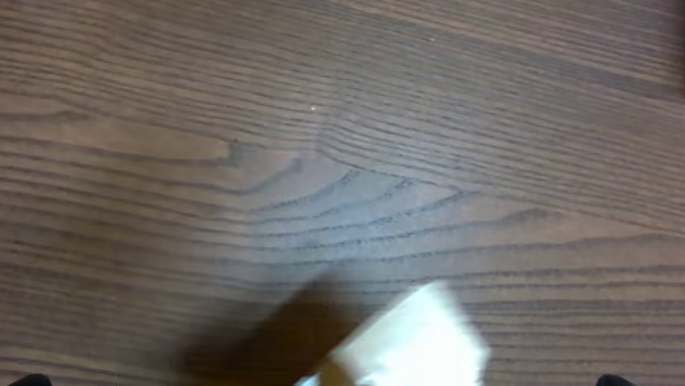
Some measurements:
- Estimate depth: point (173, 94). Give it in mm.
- 263 millimeters.
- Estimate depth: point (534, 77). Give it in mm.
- 307 millimeters.
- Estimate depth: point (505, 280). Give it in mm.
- 290 millimeters.
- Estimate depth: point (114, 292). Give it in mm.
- 246 millimeters.
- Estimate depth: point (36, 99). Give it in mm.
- 249 millimeters.
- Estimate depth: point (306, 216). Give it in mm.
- 270 millimeters.
